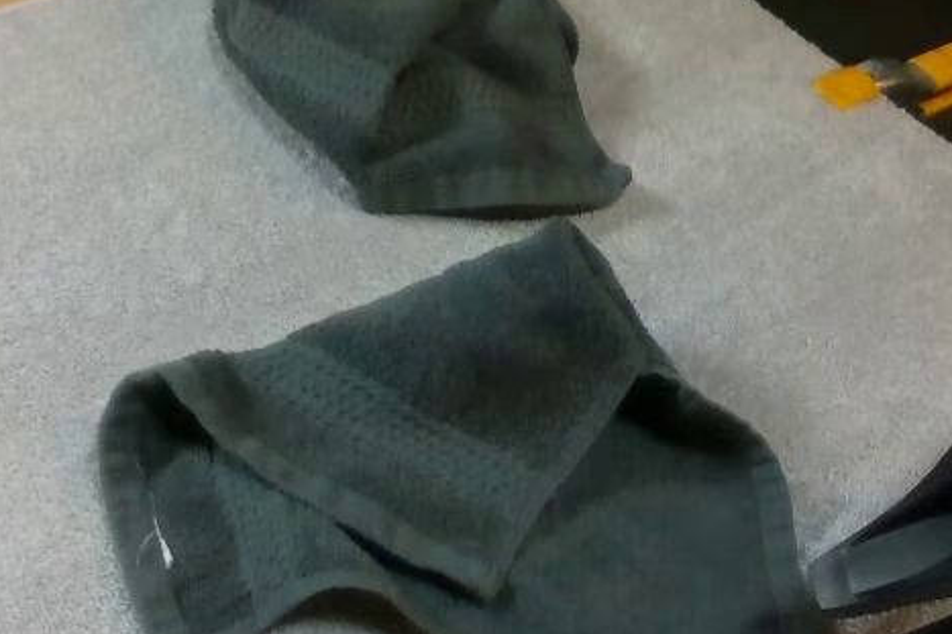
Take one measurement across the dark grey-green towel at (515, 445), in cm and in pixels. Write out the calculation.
True size: about 27.0 cm
Edges: (100, 437), (769, 450)
Apparent size = sqrt((769 - 100)^2 + (450 - 437)^2) = 669 px
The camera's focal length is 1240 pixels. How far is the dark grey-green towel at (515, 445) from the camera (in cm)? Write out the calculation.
Depth = focal length * true size / apparent size = 1240 * 27.0 / 669 = 50.0 cm
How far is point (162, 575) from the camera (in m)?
0.45
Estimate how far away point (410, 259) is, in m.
0.57
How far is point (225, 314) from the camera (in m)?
0.53
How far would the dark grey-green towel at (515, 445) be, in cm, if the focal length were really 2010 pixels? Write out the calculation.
Depth = focal length * true size / apparent size = 2010 * 27.0 / 669 = 81.1 cm
